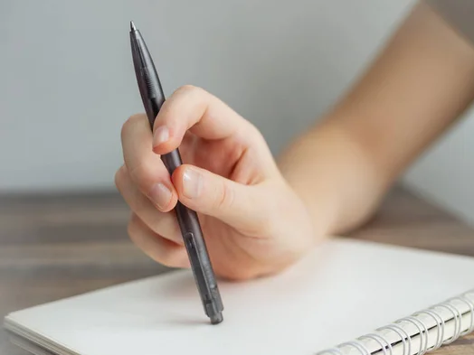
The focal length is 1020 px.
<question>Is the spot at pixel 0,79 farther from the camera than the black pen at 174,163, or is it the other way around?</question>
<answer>the spot at pixel 0,79</answer>
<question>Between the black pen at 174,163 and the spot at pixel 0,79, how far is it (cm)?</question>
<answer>around 15.1 cm</answer>
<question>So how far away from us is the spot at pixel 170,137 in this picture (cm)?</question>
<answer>around 43.1 cm</answer>
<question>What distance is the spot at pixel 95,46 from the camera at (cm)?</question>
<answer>around 57.5 cm</answer>
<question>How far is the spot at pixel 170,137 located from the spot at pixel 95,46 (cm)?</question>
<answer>around 16.4 cm</answer>
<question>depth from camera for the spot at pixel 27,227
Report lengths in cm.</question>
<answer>around 62.5 cm</answer>
